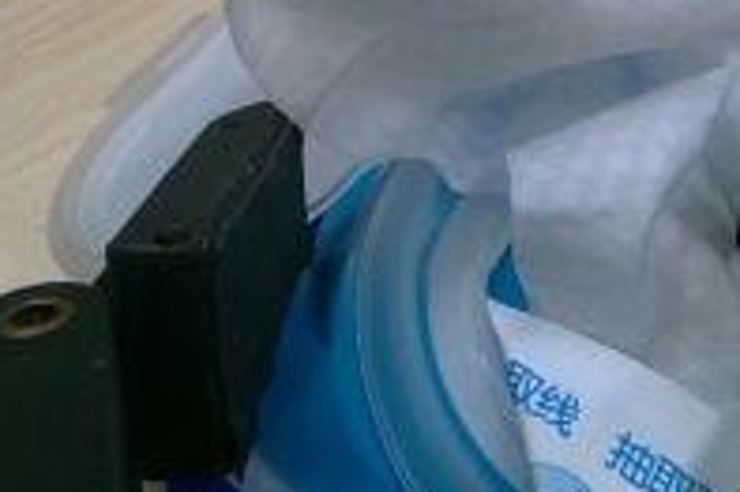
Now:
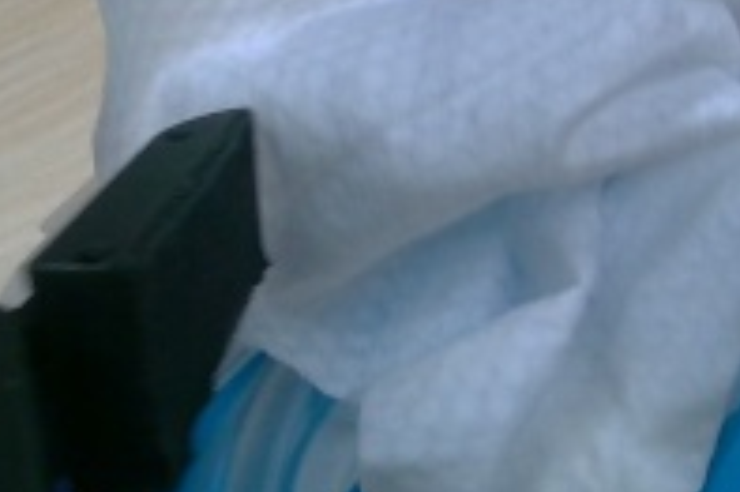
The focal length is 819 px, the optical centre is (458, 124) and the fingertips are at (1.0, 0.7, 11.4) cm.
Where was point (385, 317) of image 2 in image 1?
[505, 118]
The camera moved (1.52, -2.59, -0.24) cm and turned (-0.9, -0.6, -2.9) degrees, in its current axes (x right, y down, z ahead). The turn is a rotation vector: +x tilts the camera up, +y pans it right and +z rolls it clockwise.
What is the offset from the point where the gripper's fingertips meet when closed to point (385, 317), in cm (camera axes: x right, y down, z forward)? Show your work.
In image 1: (505, 118)
Lens distortion: small
Without the rotation = (505, 118) rotated by (0.9, 0.6, 2.9) degrees = (514, 108)
Shift in y = 108 − 317 = -209 px
Pixels from centre = 108 − 124 = -16 px
Depth = (focal length × move down − pixels from centre × move ahead) ÷ shift = (819 × (-2.59) − (-16) × (-0.24)) ÷ (-209) = (-2121.21 − 3.84) ÷ (-209) = -2125.05 ÷ (-209) = 10.2 cm
Right of the camera = (x − centre x) × depth ÷ focal length = (385 − 458) × 10.2 ÷ 819 = -0.9 cm
Down from the camera = (y − centre y) × depth ÷ focal length = (317 − 124) × 10.2 ÷ 819 = 2.4 cm
From the fingertips = (right, down, depth) − fingertips = (-0.9, 2.4, 10.2) − (1.0, 0.7, 11.4) = (-1.9, 1.7, -1.2) cm
Between the fingers? maybe
